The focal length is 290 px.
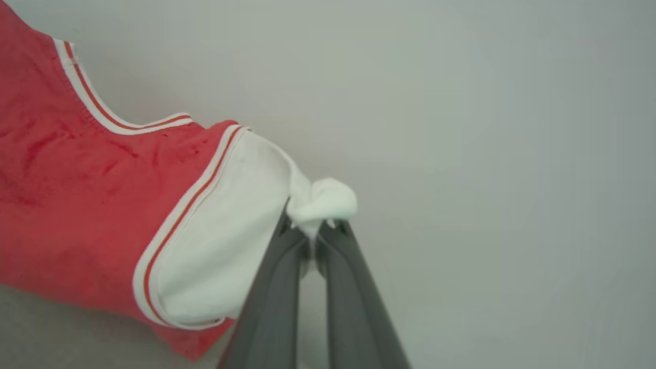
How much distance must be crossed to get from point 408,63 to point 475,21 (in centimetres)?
5.7

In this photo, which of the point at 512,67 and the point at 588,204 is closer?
the point at 512,67

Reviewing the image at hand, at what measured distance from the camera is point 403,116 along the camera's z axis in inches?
11.24

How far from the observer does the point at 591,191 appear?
26.6cm

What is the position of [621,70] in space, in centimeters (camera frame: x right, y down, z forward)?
(22.3, -8.6, 21.9)

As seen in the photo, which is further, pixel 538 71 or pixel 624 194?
pixel 624 194

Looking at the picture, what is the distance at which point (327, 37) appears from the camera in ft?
0.85

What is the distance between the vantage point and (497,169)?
285 mm

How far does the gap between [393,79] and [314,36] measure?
0.271 ft

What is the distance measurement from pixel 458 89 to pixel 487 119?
0.122 ft

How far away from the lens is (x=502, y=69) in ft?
0.78

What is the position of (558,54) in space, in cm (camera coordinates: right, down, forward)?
(17.7, -10.0, 22.5)

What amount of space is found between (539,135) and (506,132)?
26mm

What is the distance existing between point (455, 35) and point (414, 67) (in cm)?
3.9

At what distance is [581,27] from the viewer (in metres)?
0.21

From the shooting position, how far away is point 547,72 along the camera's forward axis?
0.762ft

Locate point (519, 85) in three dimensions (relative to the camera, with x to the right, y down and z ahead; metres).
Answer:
(0.156, -0.081, 0.241)

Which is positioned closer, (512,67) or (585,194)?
(512,67)

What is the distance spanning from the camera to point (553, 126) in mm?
249

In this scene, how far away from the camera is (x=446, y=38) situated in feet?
0.78

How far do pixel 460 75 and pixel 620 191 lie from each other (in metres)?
0.17
